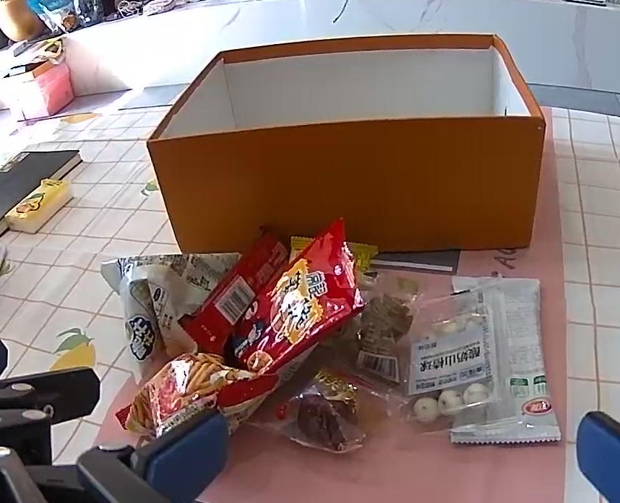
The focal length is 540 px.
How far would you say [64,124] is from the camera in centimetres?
78.4

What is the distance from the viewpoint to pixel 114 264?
369 mm

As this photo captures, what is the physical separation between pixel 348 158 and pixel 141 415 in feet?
0.718

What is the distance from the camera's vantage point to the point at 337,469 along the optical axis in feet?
0.936

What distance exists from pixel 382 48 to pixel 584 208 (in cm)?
25.4

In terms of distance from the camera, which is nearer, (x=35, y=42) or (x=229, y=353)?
(x=229, y=353)

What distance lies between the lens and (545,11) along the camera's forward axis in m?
1.472

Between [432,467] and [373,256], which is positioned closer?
[432,467]

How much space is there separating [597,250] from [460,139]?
154mm

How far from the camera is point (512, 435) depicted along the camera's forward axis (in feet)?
0.907

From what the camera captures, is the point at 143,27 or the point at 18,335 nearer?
the point at 18,335

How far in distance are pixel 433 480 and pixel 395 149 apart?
218mm

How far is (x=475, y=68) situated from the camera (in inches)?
20.33

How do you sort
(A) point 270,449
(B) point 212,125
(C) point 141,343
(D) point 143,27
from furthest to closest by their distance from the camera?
(D) point 143,27
(B) point 212,125
(C) point 141,343
(A) point 270,449

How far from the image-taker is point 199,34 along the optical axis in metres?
1.868

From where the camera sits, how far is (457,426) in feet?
0.937

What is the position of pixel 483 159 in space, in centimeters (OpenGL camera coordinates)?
(11.9, 6.6, -36.2)

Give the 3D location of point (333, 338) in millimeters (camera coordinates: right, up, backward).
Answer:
(13, -51, -315)

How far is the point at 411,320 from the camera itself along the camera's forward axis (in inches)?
13.21

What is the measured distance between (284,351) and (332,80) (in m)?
0.343

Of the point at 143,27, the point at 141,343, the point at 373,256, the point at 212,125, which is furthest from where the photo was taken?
the point at 143,27

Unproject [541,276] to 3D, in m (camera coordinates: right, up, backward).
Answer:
(0.173, -0.017, -0.380)

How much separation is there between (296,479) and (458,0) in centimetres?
163.2
